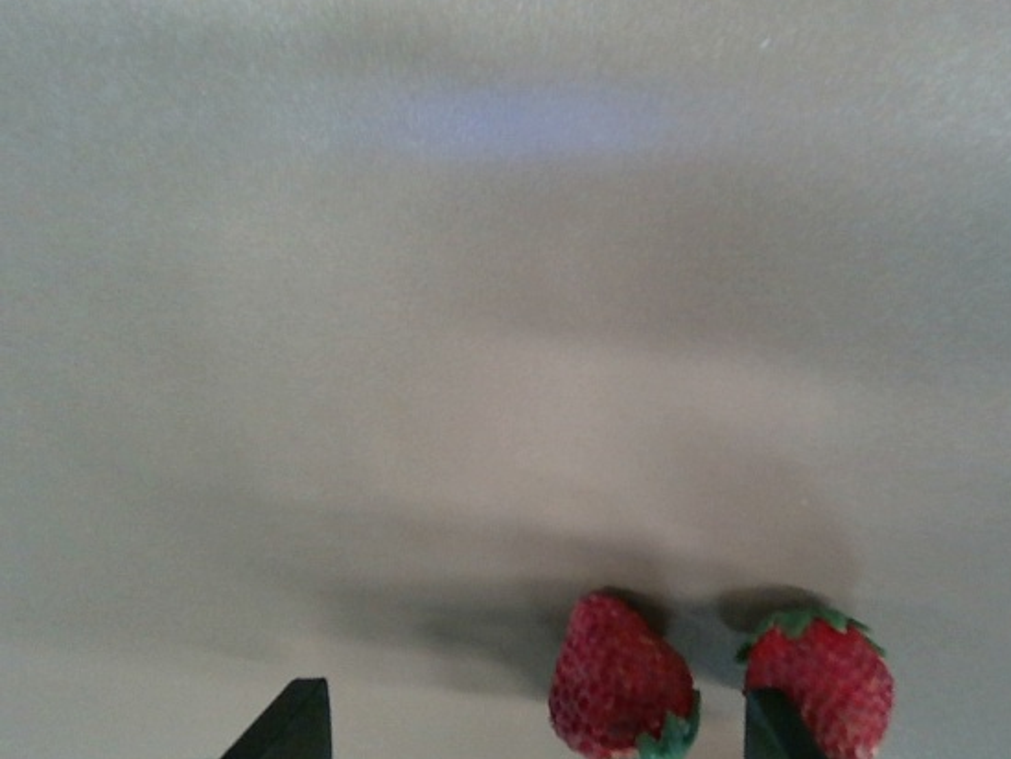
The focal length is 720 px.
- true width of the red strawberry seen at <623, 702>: 1.3 inches
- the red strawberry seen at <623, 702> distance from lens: 5.5 inches
